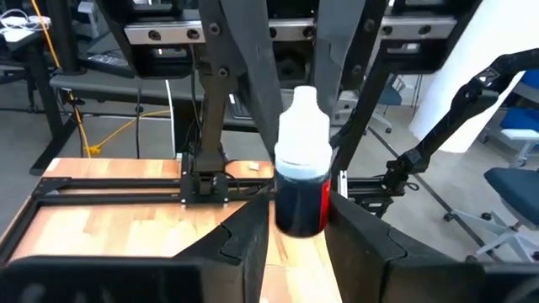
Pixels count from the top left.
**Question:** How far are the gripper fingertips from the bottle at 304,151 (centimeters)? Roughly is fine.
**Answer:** roughly 3 cm

